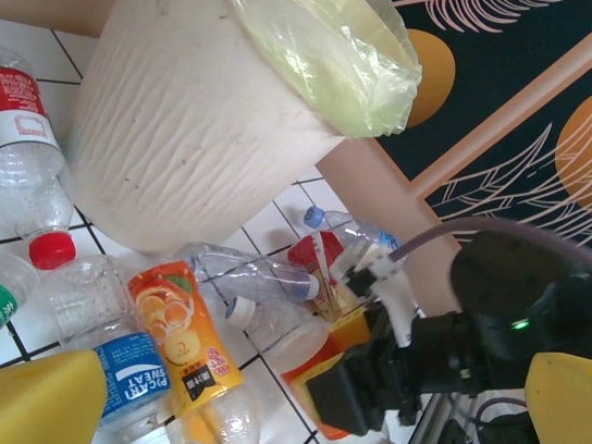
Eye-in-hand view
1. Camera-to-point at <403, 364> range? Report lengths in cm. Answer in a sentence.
The point at <403, 364> appears at a camera distance of 31.0 cm.
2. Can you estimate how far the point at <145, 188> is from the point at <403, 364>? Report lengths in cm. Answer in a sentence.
A string stretched from the point at <403, 364> to the point at <145, 188> would measure 26.4 cm.
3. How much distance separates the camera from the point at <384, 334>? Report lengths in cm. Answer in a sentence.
The range from the camera to the point at <384, 334> is 32.0 cm.
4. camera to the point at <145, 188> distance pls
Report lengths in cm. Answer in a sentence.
In camera coordinates, the point at <145, 188> has a depth of 39.1 cm.
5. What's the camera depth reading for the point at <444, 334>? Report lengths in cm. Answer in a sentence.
The point at <444, 334> appears at a camera distance of 30.6 cm.
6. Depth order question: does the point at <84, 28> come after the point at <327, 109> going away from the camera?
Yes.
